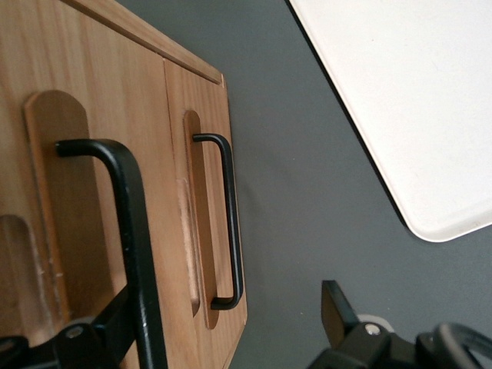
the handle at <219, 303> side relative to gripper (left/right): Left
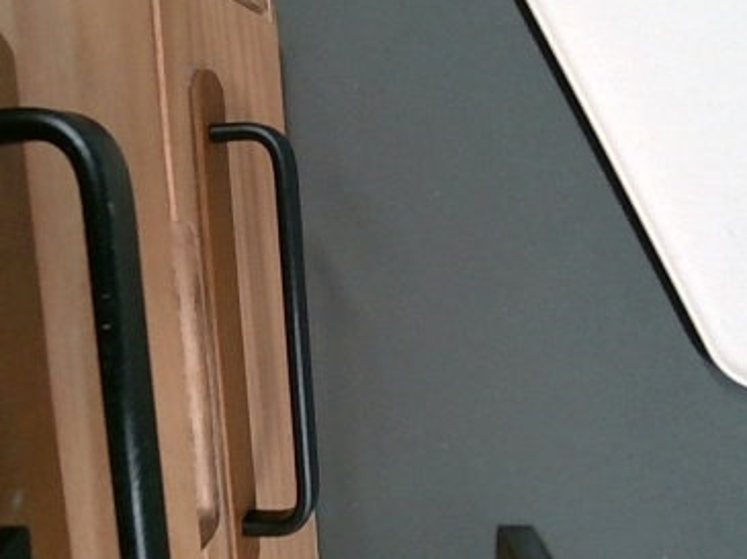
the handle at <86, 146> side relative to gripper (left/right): Left
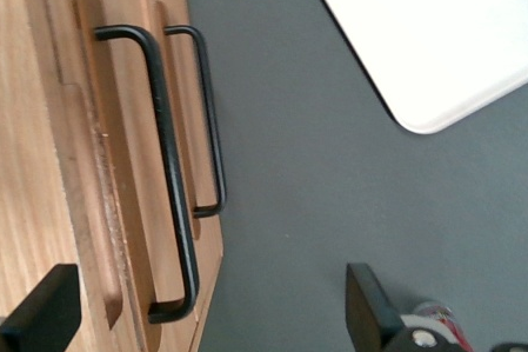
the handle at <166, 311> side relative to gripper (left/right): Left
